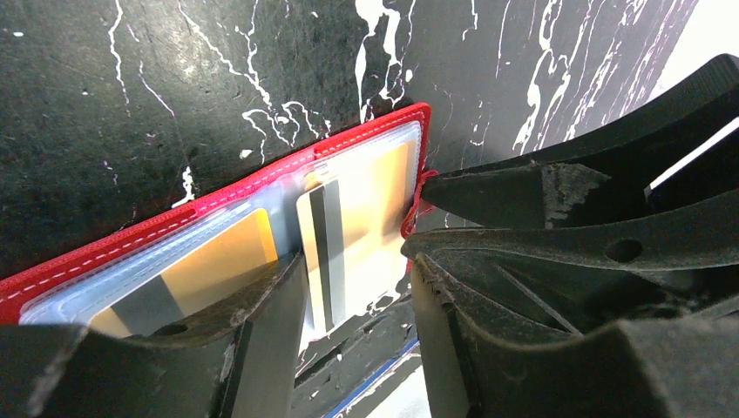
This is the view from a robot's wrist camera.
gap fingertips the red cover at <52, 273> (cm):
9.4
gap fingertips the card holder at <77, 289> (cm):
8.9
